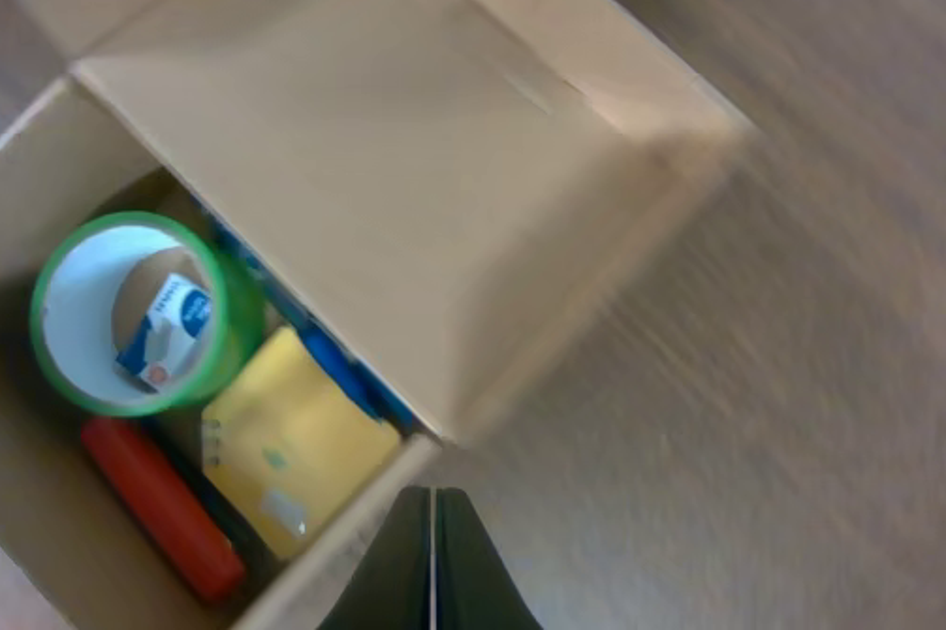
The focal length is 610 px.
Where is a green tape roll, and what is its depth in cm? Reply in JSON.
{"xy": [110, 245], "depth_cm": 28.0}
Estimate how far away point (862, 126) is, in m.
0.300
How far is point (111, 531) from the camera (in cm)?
25.8
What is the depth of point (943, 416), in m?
0.284
